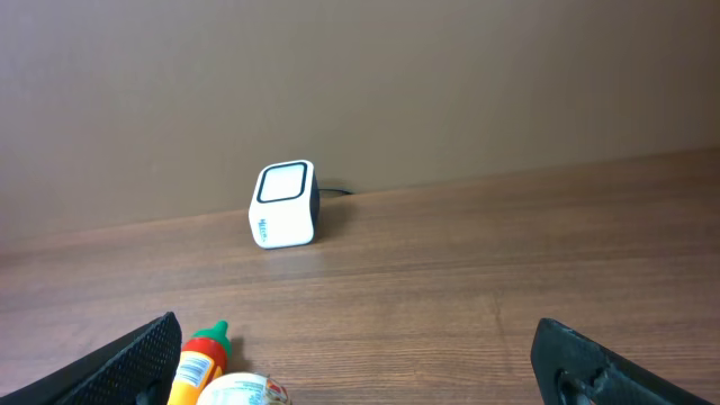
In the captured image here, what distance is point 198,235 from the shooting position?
0.61 meters

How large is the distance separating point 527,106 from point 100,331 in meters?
0.65

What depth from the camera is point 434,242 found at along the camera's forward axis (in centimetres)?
46.6

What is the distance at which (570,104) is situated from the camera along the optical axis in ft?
1.81

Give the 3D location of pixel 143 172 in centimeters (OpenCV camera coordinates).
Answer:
(-39.5, -5.3, 67.1)

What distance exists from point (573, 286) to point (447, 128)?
0.31 m

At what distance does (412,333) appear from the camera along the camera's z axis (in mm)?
337

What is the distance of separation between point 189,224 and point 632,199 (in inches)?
27.37

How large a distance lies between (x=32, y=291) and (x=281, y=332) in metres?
0.45

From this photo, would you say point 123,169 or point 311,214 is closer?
point 311,214

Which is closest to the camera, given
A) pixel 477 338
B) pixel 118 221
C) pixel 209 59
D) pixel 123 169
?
pixel 477 338

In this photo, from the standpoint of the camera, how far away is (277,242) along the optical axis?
20.43 inches

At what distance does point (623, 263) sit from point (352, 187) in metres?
0.40

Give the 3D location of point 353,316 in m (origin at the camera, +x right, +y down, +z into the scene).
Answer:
(-0.003, 0.118, 0.371)

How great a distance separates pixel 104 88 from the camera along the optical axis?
23.78 inches

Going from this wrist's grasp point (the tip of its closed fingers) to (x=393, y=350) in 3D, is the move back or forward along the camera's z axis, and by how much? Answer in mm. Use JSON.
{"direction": "forward", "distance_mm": 228}

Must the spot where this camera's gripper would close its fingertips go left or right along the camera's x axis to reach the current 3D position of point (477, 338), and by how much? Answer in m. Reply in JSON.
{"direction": "right", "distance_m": 0.106}

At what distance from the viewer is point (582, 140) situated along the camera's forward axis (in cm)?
57.3

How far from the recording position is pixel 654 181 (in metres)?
0.50

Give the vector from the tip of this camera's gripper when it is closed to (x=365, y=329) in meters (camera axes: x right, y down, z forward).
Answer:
(0.008, 0.089, 0.257)

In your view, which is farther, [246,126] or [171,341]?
[246,126]

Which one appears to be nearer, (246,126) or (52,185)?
(246,126)

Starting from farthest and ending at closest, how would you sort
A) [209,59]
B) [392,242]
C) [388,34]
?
[209,59]
[388,34]
[392,242]

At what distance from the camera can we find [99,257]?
2.005 feet

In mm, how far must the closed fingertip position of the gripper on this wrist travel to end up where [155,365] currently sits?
48

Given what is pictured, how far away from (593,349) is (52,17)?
778 millimetres

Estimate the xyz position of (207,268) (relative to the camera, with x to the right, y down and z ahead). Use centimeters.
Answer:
(-21.0, 9.5, 51.3)
